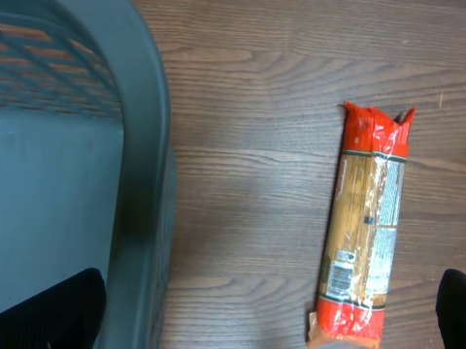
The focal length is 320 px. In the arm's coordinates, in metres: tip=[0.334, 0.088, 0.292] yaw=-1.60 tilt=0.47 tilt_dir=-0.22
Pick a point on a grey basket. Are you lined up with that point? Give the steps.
Grey basket: at (65, 164)
Going straight down, the gripper lands at: (242, 202)
Gap right in the image ~ -0.203 m
Gap up in the image ~ 0.045 m
Image right, in the arm's axes = (cos(yaw), sin(yaw)) = (cos(-1.60), sin(-1.60)) = (-0.029, -1.000)
Image up, in the arm's axes = (-sin(yaw), cos(yaw)) = (1.000, -0.029)
Move = gap right * image right + gap up * image up = -0.203 * (-0.029, -1.000) + 0.045 * (1.000, -0.029) = (0.051, 0.202) m
Goal = tip + move = (0.334, 0.088) + (0.051, 0.202) = (0.385, 0.290) m
Length of the move = sqrt(0.051**2 + 0.202**2) = 0.208 m
Lined up (within 0.02 m)? 0.208 >= 0.02, so no
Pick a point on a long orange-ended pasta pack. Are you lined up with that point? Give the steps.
Long orange-ended pasta pack: at (346, 319)
Going straight down, the gripper lands at: (242, 202)
Gap right in the image ~ 0.125 m
Gap up in the image ~ -0.138 m
Image right, in the arm's axes = (cos(yaw), sin(yaw)) = (cos(-1.60), sin(-1.60)) = (-0.029, -1.000)
Image up, in the arm's axes = (-sin(yaw), cos(yaw)) = (1.000, -0.029)
Move = gap right * image right + gap up * image up = 0.125 * (-0.029, -1.000) + (-0.138) * (1.000, -0.029) = (-0.142, -0.121) m
Goal = tip + move = (0.334, 0.088) + (-0.142, -0.121) = (0.192, -0.033) m
Length of the move = sqrt((-0.142)**2 + (-0.121)**2) = 0.187 m
Lined up (within 0.02 m)? 0.187 >= 0.02, so no
